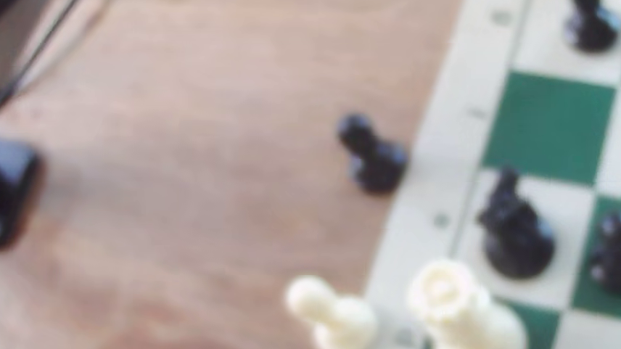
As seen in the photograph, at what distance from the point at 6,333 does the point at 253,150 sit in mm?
116

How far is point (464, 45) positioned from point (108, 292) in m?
0.147

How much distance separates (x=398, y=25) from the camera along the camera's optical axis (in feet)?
1.012

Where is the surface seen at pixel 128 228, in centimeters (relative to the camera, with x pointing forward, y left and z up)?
(30.9, 6.5, -1.9)

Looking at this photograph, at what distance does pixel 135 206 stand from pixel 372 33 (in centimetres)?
10.3

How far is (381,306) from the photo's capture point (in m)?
0.261

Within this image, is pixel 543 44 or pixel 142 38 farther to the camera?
pixel 142 38

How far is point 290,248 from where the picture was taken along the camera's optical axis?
282 mm

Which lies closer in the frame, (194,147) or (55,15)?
(194,147)

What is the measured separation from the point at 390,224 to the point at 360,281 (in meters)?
0.020

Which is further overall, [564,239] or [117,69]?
[117,69]

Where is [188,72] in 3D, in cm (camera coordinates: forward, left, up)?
(33.3, 4.6, 3.8)

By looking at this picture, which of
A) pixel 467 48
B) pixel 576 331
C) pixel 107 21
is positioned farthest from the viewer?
pixel 107 21

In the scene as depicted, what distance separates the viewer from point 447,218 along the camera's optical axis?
266 mm

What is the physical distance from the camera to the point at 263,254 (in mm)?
285

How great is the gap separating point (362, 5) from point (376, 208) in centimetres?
8.2

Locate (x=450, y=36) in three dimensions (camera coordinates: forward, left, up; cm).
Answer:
(29.8, -4.7, 4.7)

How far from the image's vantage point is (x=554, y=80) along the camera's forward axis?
0.275m

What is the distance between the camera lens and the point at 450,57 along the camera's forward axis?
0.293m

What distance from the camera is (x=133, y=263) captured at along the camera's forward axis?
30.2 centimetres

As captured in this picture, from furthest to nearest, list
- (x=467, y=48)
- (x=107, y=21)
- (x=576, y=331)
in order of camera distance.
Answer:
1. (x=107, y=21)
2. (x=467, y=48)
3. (x=576, y=331)

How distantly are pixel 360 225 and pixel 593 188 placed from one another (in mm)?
72

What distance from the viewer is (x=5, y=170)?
33.8 centimetres
